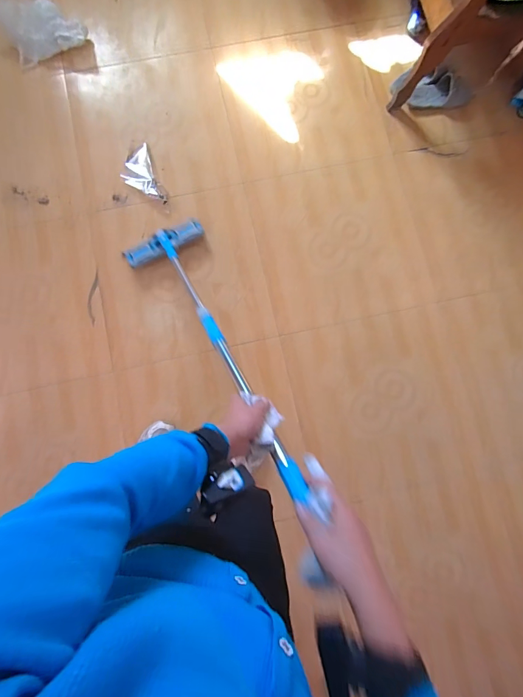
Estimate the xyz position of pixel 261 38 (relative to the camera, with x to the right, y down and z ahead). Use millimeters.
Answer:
(-1, -1238, 1293)

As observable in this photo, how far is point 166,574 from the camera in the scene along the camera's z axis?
0.374 m

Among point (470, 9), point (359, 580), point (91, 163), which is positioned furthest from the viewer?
point (91, 163)

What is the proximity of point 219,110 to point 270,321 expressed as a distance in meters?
0.855

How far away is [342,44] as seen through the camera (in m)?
1.339

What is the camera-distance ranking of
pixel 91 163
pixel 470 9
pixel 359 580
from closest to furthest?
pixel 359 580, pixel 470 9, pixel 91 163

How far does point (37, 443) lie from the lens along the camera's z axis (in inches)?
45.36

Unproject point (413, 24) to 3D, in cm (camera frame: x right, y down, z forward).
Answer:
(59.2, -127.8, 132.4)

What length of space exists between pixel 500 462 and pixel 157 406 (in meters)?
1.191

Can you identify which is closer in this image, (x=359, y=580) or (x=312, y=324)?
(x=359, y=580)

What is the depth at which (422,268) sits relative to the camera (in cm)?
131.9

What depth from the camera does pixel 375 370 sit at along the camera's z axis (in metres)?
1.303

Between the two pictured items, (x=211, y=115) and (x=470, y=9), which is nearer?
(x=470, y=9)

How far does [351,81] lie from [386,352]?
3.531 feet

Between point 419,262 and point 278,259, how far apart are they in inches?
20.27

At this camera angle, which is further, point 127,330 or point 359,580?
point 127,330

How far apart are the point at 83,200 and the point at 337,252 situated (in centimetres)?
97.3

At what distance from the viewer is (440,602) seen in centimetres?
126.5

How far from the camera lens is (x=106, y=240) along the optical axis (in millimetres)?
1216

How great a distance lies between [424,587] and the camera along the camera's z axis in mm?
1262

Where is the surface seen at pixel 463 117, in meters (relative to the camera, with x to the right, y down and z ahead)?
(0.773, -0.898, 1.351)

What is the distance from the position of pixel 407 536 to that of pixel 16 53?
2.312 metres

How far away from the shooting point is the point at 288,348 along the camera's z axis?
1.276m
